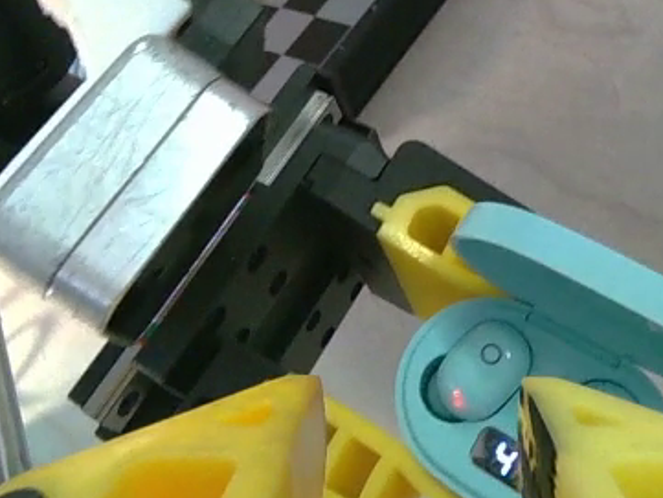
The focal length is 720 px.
> If the fingers spread to 40mm, is the light blue earbud at (485, 364) narrow enough for them? Write 1 for yes and 0 for no.
1
> Which horizontal direction should the light blue earbud at (485, 364) be moved so that it is in the centre of the image, not off to one side?
left
